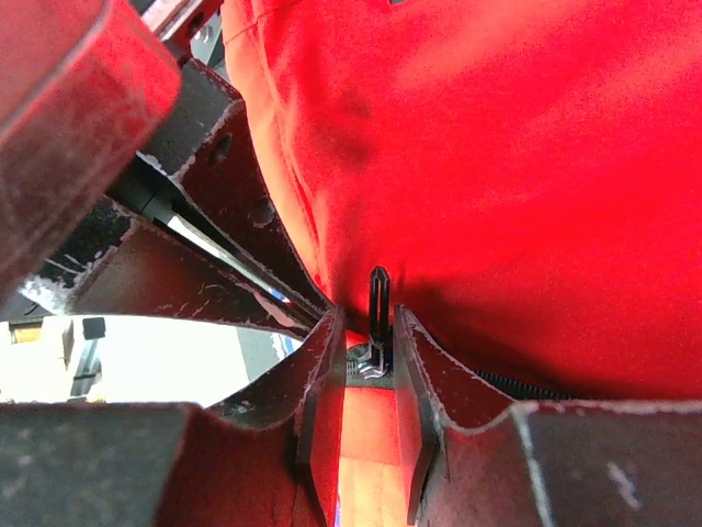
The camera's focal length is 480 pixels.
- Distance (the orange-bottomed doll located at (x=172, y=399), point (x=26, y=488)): not found
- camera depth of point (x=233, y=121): 10.0 cm
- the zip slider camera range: 15.5 cm
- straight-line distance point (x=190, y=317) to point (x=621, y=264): 10.7 cm
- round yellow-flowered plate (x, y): round yellow-flowered plate not visible
